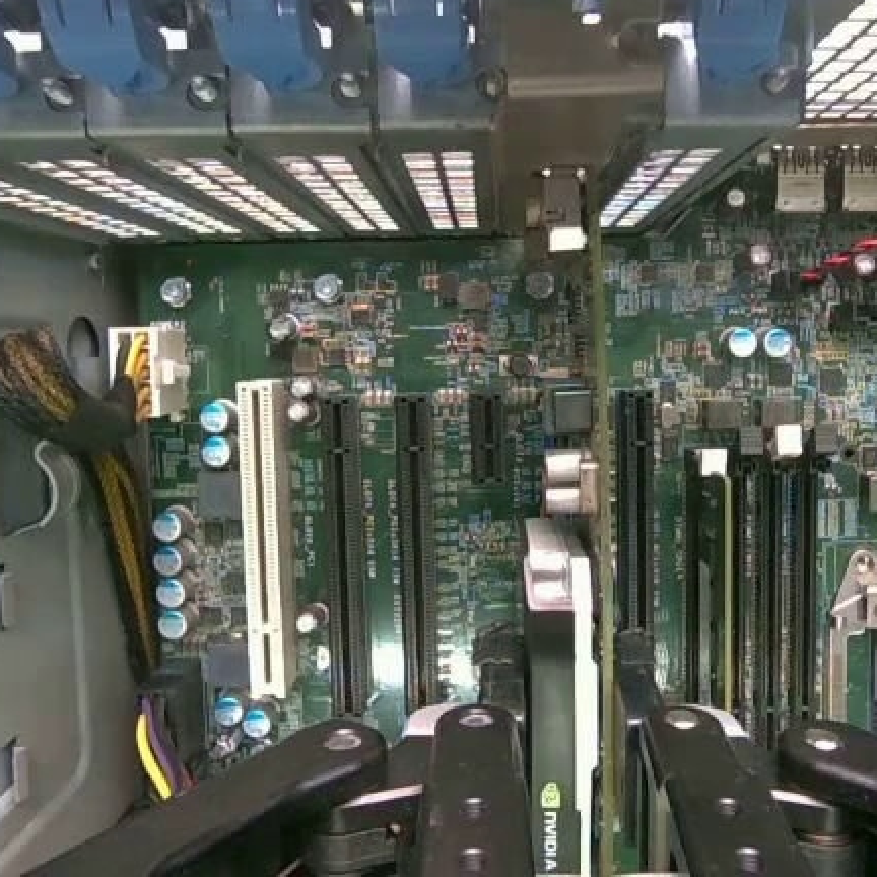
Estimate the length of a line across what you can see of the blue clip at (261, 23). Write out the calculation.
True size ≈ 1.2 cm
Opposite edges: (215, 34), (310, 12)
Size in pixels = √((310 − 215)² + (34 − 12)²) = 98 px
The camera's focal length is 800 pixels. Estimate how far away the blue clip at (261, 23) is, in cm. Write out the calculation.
Distance = focal length × true size ÷ size in pixels = 800 × 1.2 ÷ 98 = 9.8 cm
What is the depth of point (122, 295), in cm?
21.9
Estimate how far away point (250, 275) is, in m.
0.220
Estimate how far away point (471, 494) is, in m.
0.225
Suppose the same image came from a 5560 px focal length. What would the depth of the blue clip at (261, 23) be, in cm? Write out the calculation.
Distance = focal length × true size ÷ size in pixels = 5560 × 1.2 ÷ 98 = 68.1 cm
